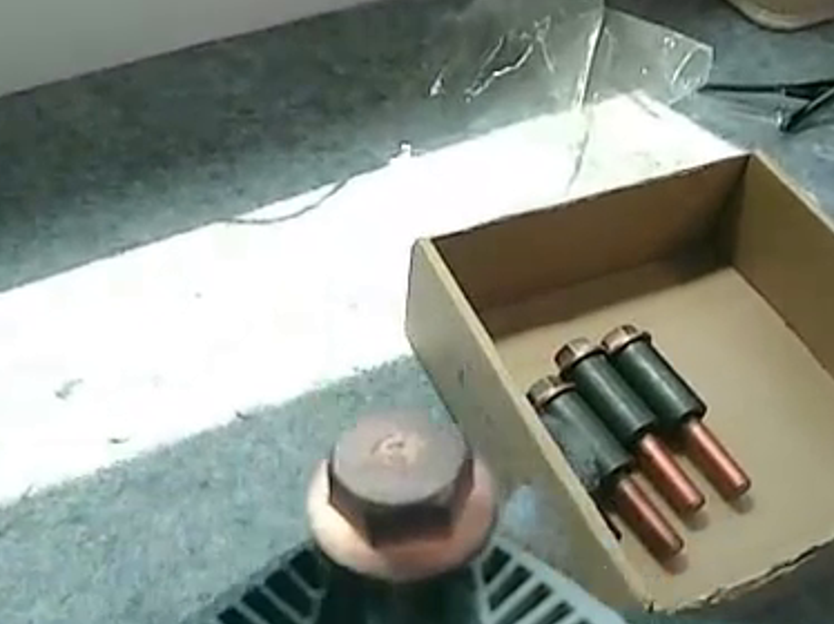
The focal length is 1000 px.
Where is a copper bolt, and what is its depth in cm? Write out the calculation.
Location: (708, 453)
Edges: (684, 423), (742, 494)
Size in the image = sqrt((742 - 684)^2 + (494 - 423)^2) = 92 px
Physical size: about 3.1 cm
Distance = focal length * physical size / size in the image = 1000 * 3.1 / 92 = 33.7 cm
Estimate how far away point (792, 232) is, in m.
0.39
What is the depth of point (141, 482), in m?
0.34
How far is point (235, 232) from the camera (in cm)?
41.4
